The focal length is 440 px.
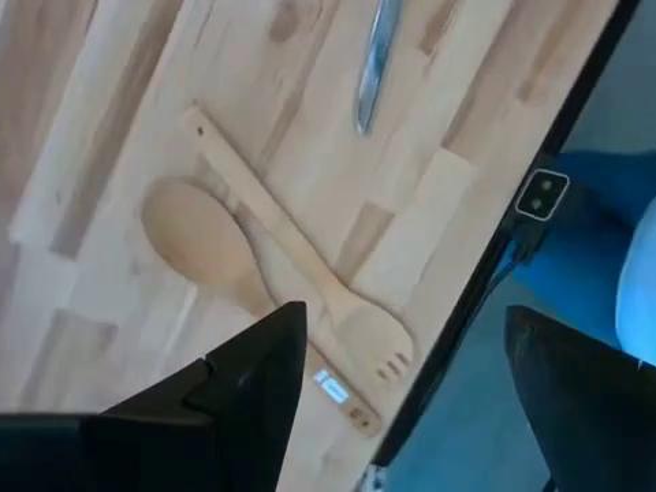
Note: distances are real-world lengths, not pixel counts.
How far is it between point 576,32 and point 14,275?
495mm

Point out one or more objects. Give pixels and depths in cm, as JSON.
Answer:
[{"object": "pale wooden spoon", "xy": [201, 246], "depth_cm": 35.1}, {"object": "wooden fork", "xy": [331, 304], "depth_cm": 39.0}]

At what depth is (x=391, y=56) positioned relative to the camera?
1.139 ft

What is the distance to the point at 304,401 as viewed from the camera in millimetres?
419

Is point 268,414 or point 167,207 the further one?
point 167,207

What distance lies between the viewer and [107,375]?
36.7cm

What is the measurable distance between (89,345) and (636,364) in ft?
1.24

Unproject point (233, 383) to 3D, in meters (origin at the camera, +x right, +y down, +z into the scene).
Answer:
(-0.014, 0.021, 0.067)

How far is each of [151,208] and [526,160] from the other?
328 millimetres

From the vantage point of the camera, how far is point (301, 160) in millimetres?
353

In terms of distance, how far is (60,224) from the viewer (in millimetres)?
328

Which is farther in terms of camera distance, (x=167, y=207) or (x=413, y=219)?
(x=413, y=219)

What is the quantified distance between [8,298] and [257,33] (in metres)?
0.26

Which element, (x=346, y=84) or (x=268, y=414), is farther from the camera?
(x=346, y=84)

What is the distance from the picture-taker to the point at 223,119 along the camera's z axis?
1.090 feet

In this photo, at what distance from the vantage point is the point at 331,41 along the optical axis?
0.33 m

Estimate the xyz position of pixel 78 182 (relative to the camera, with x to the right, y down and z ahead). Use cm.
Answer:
(-17.4, -4.4, 32.3)

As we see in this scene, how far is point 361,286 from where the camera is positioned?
398 mm
